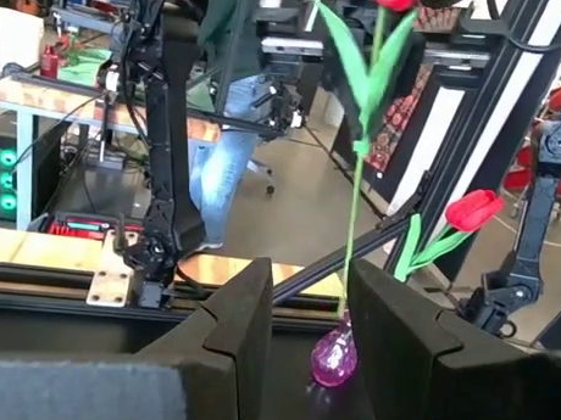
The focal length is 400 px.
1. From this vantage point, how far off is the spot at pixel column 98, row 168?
2.400 metres
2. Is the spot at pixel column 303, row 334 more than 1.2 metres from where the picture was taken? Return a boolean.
false
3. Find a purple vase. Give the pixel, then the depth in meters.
column 333, row 358, 0.530 metres
